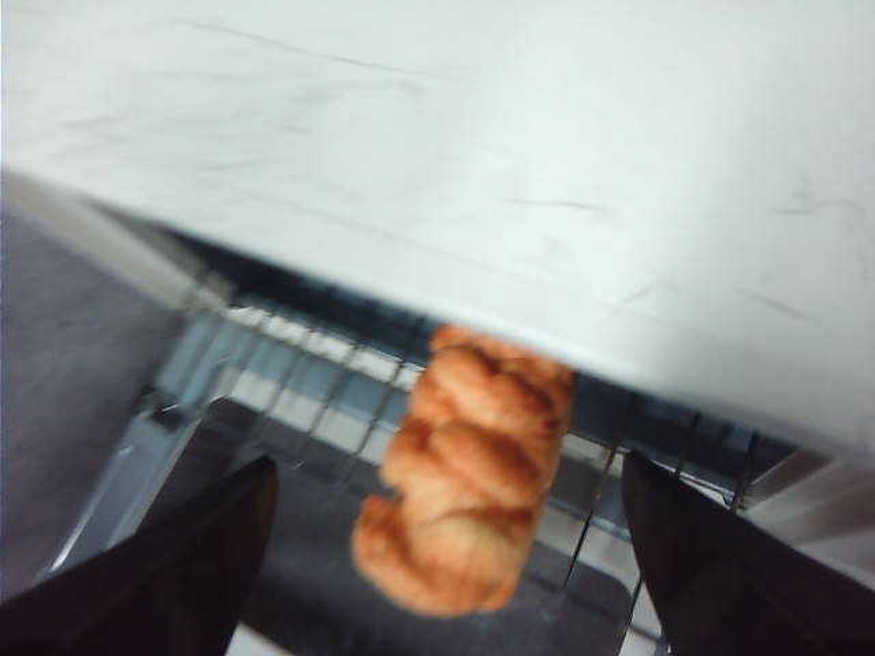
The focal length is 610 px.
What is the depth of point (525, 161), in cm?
12.8
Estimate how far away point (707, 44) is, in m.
0.127
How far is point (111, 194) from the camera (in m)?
0.153
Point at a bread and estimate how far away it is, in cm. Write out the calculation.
Position in the image: (472, 458)
Edges: (389, 450), (540, 506)
Apparent size = √((540 − 389)² + (506 − 450)²) = 161 px
True size ≈ 5.1 cm
Distance = focal length × true size ÷ apparent size = 610 × 5.1 ÷ 161 = 19.3 cm
